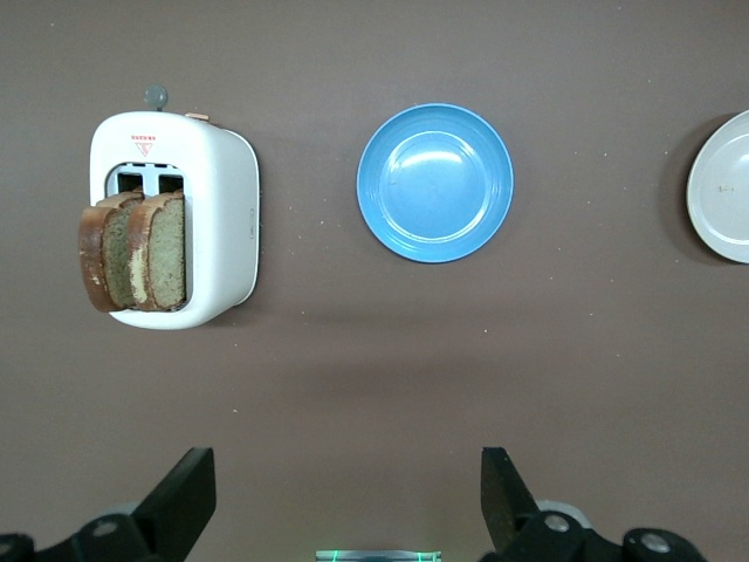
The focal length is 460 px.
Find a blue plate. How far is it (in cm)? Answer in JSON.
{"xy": [435, 166], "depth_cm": 59.0}
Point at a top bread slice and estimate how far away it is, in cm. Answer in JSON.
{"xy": [102, 228], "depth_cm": 38.8}
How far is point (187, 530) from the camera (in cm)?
13.0
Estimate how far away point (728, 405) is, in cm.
65.0
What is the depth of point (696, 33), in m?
0.561
